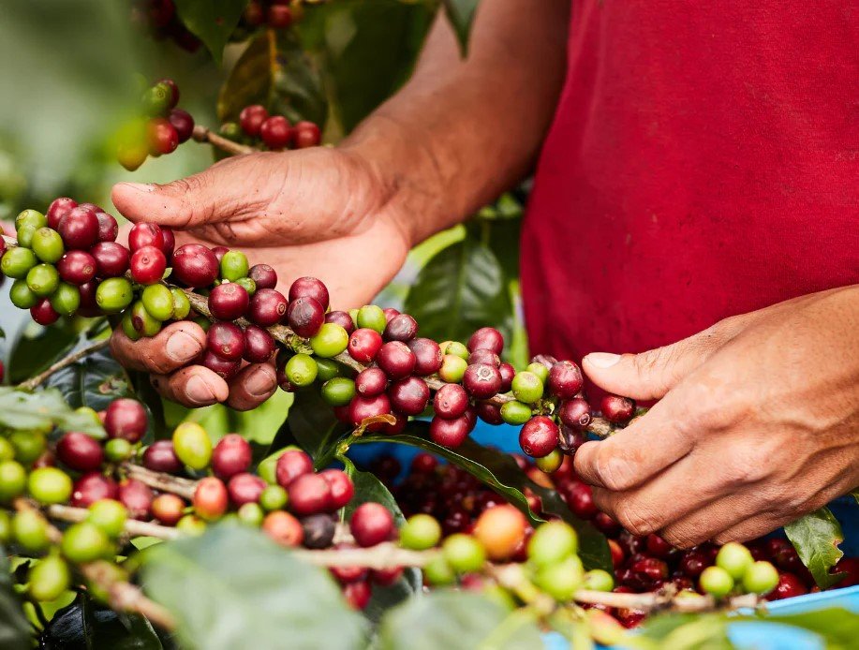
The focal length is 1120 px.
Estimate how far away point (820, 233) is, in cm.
47.9
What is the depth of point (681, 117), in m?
0.530
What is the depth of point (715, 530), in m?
0.452
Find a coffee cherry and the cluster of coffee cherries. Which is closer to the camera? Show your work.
Coffee cherry: pixel (49, 579), depth ~ 32.0 cm
Cluster of coffee cherries: pixel (271, 129), depth ~ 54.5 cm
Compare the depths: 32.0 < 54.5
Answer: coffee cherry
